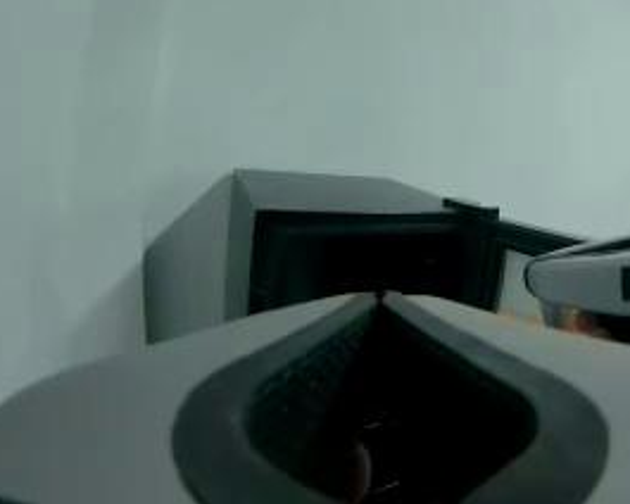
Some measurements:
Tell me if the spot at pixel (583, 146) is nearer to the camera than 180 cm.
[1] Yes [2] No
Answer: 1
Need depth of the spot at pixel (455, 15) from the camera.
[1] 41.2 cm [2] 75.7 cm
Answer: 2
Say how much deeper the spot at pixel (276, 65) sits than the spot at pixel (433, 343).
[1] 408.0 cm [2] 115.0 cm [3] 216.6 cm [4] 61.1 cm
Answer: 4
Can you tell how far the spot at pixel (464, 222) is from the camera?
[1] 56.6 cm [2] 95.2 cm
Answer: 1
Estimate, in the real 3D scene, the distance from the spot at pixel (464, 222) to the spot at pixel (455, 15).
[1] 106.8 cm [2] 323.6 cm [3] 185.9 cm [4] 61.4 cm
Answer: 4
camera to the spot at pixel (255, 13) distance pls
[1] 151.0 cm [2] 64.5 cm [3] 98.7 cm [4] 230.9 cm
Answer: 2
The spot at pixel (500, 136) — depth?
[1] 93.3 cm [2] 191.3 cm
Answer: 1
